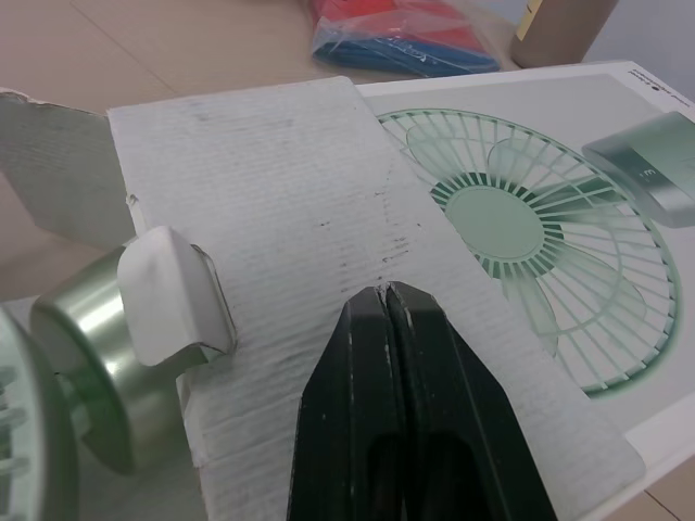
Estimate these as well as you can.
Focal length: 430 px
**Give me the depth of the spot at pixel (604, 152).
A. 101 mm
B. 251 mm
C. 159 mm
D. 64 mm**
C

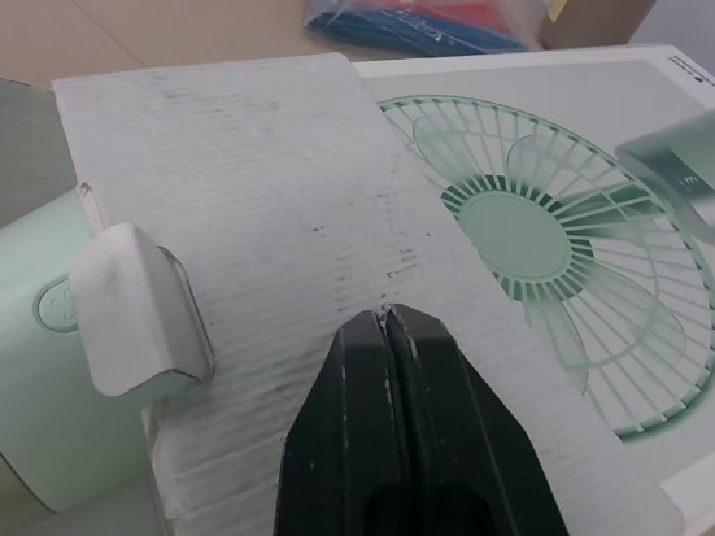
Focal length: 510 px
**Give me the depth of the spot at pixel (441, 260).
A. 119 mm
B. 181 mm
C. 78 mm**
A

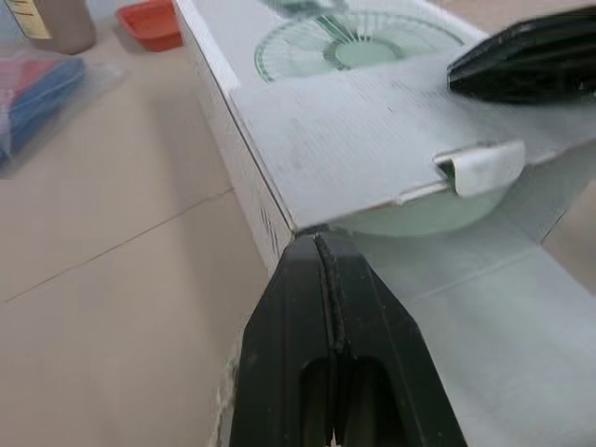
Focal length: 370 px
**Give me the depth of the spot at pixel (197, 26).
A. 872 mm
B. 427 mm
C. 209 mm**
C

